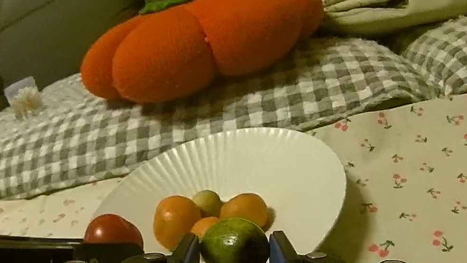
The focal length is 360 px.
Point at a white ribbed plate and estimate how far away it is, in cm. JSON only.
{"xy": [300, 177], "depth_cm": 28.0}
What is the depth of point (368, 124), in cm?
32.8
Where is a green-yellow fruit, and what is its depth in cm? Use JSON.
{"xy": [236, 247], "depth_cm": 13.0}
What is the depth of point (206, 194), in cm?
29.6
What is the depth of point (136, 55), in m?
0.390
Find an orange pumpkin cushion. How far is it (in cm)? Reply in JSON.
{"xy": [233, 31], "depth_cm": 37.9}
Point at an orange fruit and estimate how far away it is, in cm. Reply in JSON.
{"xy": [178, 213], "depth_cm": 26.1}
